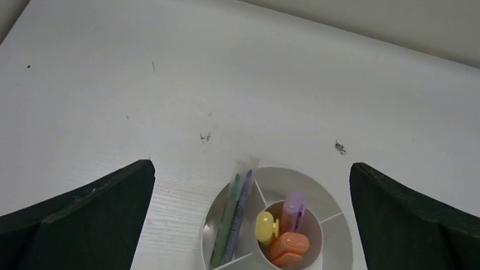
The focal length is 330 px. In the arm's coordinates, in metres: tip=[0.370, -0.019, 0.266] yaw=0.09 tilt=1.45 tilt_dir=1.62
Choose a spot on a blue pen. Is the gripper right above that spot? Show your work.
Blue pen: pixel (247, 184)
Going straight down, the gripper lands at: (201, 253)
Offset right in the picture ≈ 0.035 m
Offset up in the picture ≈ 0.060 m
Picture right, in the arm's axes = (cos(yaw), sin(yaw)) = (cos(0.09), sin(0.09)) = (0.996, 0.090)
Picture up, in the arm's axes = (-sin(yaw), cos(yaw)) = (-0.090, 0.996)
Move = offset right × picture right + offset up × picture up = 0.035 × (0.996, 0.090) + 0.060 × (-0.090, 0.996) = (0.029, 0.063) m
Goal = tip + move = (0.370, -0.019) + (0.029, 0.063) = (0.399, 0.044) m
Length of the move = √(0.029² + 0.063²) = 0.069 m
Lined up (within 0.02 m)? 0.069 ≥ 0.02, so no
